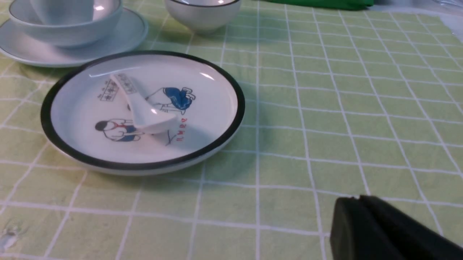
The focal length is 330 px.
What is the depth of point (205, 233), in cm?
23.9
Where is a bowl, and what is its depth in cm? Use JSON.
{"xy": [203, 14], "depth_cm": 42.8}
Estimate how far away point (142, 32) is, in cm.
42.6
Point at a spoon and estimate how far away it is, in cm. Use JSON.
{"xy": [153, 121], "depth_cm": 30.0}
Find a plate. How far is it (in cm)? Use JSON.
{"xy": [188, 89], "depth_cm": 36.1}
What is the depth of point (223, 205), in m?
0.257
